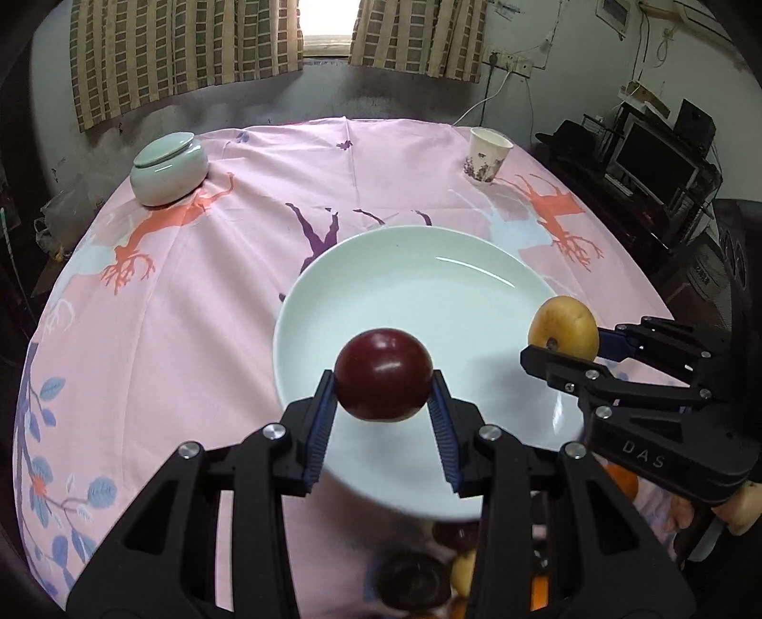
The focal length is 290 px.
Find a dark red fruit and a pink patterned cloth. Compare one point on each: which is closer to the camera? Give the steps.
Dark red fruit: at (382, 370), depth ≈ 10.9 cm
Pink patterned cloth: at (152, 346), depth ≈ 20.3 cm
Comparison: 10.9 < 20.3
Closer to the camera: dark red fruit
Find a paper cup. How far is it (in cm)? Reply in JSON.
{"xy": [488, 147], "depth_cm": 37.2}
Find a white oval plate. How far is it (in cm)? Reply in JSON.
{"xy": [446, 286], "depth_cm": 27.5}
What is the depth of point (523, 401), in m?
0.209
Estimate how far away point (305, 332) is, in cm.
21.5
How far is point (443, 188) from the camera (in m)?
0.407
